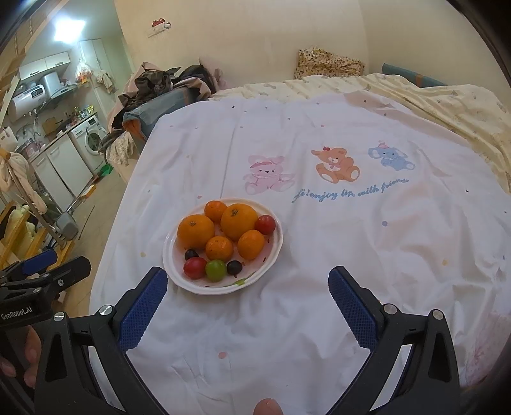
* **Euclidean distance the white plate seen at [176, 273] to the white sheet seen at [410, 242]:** 375 mm
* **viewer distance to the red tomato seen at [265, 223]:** 296 mm
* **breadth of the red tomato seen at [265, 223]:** 30 mm
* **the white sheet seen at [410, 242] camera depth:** 232 mm
